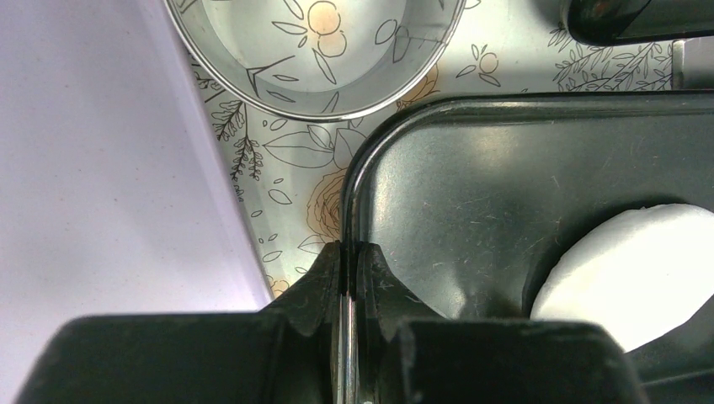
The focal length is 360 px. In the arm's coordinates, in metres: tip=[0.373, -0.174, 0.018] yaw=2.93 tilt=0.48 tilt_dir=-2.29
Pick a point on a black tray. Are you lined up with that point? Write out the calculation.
Black tray: at (471, 186)
Where the gripper would land: (348, 239)
Offset right in the image ~ 0.054 m
Offset up in the image ~ 0.022 m
Image right, in the arm's axes = (cos(yaw), sin(yaw)) = (cos(2.93), sin(2.93)) = (-0.978, 0.210)
Image up, in the arm's axes = (-sin(yaw), cos(yaw)) = (-0.210, -0.978)
Move = offset right * image right + offset up * image up = 0.054 * (-0.978, 0.210) + 0.022 * (-0.210, -0.978) = (-0.057, -0.010) m
Goal = tip + move = (0.373, -0.174) + (-0.057, -0.010) = (0.316, -0.184) m
Distance to move = sqrt((-0.057)**2 + (-0.010)**2) = 0.058 m
Lined up (within 0.02 m)? 0.058 >= 0.02, so no
